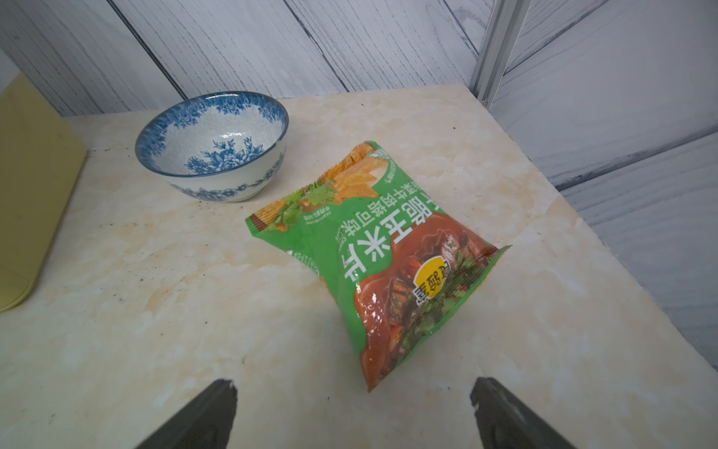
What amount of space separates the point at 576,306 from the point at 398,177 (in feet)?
0.486

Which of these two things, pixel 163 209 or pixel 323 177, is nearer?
pixel 323 177

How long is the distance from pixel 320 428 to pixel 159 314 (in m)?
0.129

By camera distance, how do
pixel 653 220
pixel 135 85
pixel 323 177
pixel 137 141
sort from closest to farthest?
1. pixel 323 177
2. pixel 137 141
3. pixel 653 220
4. pixel 135 85

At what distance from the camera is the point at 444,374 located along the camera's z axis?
149mm

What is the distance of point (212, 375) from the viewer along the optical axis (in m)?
0.150

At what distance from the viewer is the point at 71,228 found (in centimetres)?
21.6

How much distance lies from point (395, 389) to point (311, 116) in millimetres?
297

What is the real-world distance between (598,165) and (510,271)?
184mm

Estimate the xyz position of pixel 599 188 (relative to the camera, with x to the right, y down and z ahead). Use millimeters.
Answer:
(260, -48, 267)

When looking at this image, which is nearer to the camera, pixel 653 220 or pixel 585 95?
pixel 653 220

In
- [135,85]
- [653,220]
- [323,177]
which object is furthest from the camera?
[135,85]

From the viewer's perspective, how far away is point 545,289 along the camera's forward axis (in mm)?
181

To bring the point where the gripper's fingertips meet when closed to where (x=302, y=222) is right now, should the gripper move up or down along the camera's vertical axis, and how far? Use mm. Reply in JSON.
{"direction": "up", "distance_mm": 59}

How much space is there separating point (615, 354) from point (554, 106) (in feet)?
0.883

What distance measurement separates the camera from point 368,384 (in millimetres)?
129

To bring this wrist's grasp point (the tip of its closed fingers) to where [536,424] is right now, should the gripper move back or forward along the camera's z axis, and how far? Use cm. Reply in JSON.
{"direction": "back", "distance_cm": 2.8}

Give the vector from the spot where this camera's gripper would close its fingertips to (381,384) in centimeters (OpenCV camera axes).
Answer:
(1.5, 2.9, 5.1)

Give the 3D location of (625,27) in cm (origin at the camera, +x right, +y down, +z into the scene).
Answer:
(24.9, -18.0, 23.1)

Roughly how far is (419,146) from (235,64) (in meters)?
0.262

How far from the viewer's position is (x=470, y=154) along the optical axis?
272 millimetres

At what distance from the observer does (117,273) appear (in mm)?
190

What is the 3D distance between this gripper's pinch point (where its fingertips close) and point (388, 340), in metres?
0.039

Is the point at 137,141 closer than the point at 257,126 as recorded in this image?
Yes

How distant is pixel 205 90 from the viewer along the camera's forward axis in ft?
1.131

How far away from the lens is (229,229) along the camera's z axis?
0.213 meters

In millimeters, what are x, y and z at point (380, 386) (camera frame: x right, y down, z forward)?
(15, 81, 146)
